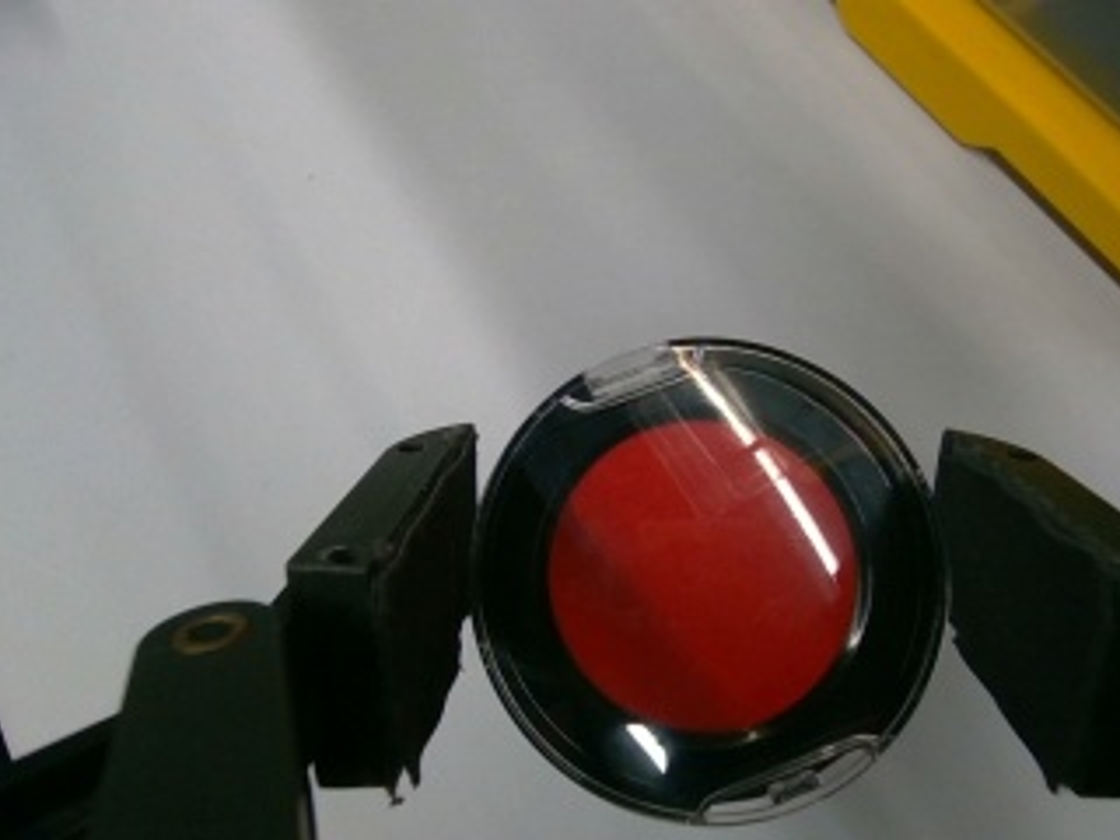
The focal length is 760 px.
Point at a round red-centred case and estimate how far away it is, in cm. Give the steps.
Pixel: (708, 579)
Opposite edges: (478, 564), (943, 595)
Size in pixels = √((943 − 478)² + (595 − 564)²) = 466 px
Real size ≈ 5.1 cm
Distance from the camera = focal length × real size ÷ size in pixels = 760 × 5.1 ÷ 466 = 8.3 cm
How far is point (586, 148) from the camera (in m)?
0.210
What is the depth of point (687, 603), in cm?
8.3
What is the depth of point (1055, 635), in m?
0.072
